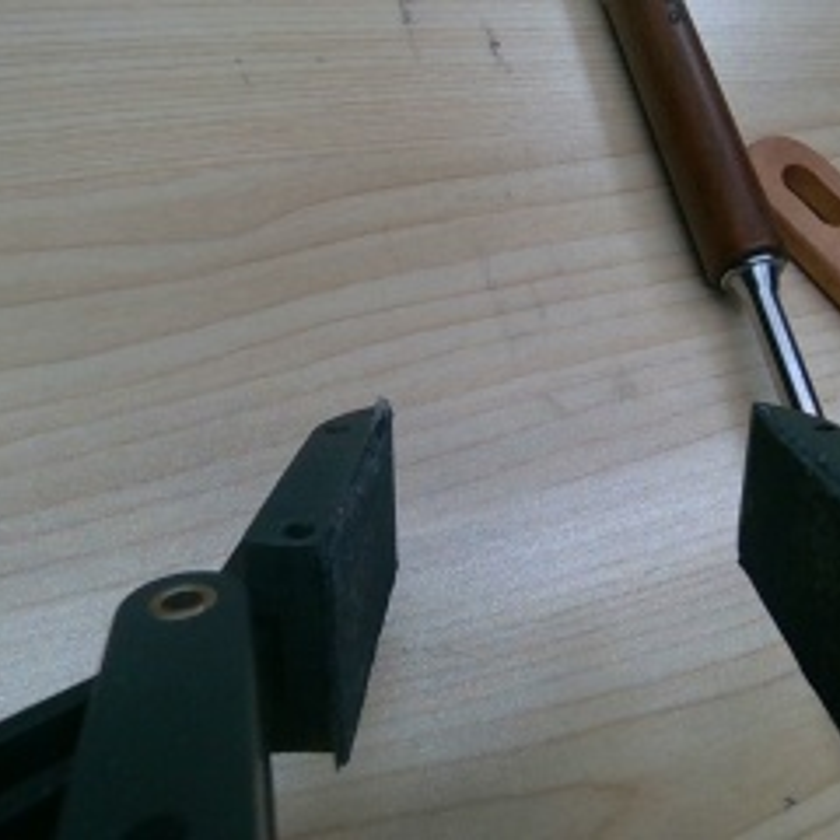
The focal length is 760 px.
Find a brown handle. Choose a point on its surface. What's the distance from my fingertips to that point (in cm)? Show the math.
Where the fingertips would meet: at (555, 470), depth ≈ 11.4 cm
Brown handle: at (705, 148), depth ≈ 17.2 cm
Ahead = object depth - fingertip depth = 17.2 - 11.4 = 5.8 cm
Right of the fingertips ≈ 3.9 cm
Down from the fingertips ≈ -6.9 cm
Distance = √(ahead² + right² + down²) = √(5.8² + 3.9² + (-6.9)²) = 9.8 cm
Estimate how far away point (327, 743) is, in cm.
7.5
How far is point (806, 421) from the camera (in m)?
0.09
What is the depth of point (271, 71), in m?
0.18
